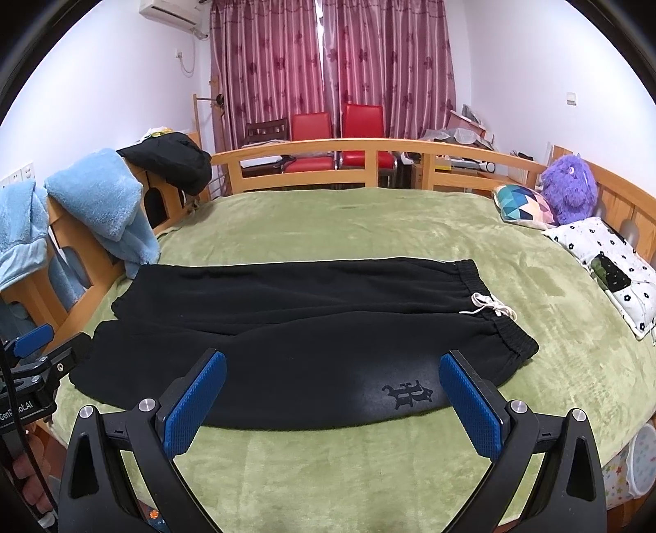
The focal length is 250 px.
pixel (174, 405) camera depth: 68 mm
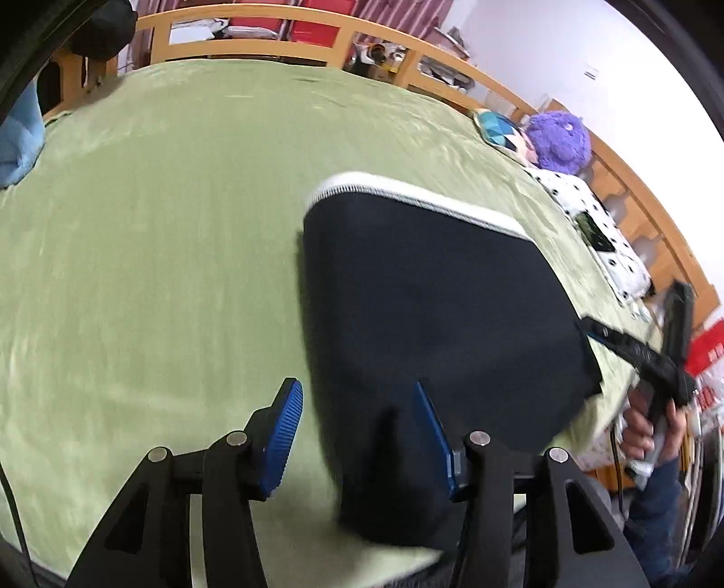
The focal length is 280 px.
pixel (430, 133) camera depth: 610 mm
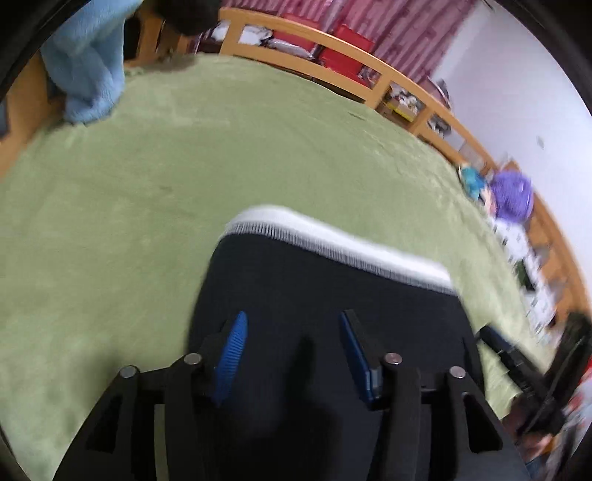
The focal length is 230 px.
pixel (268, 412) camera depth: 112 mm
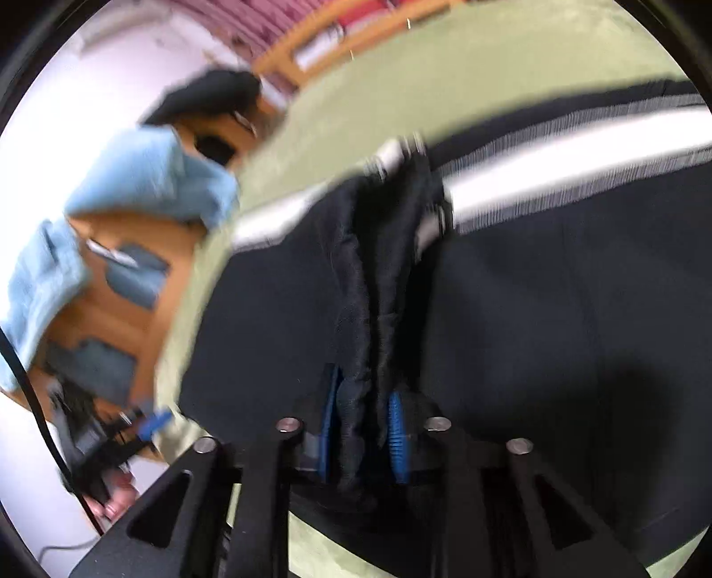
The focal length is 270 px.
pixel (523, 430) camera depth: 88 mm
